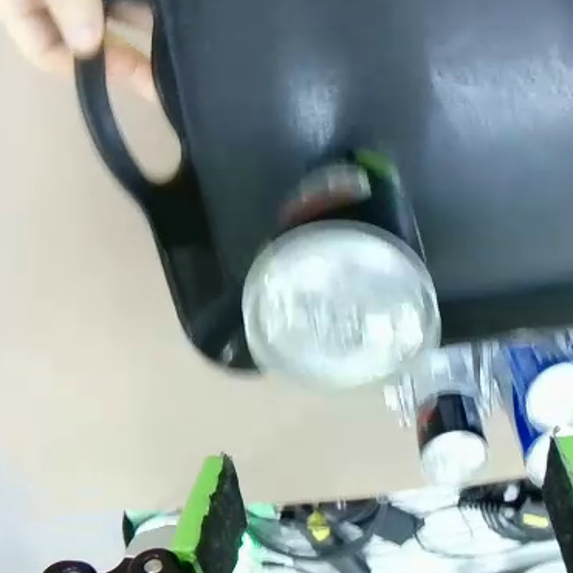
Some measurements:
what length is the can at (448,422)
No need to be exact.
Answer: 70mm
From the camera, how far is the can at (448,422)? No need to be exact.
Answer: 401mm
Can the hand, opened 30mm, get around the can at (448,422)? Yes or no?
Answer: no
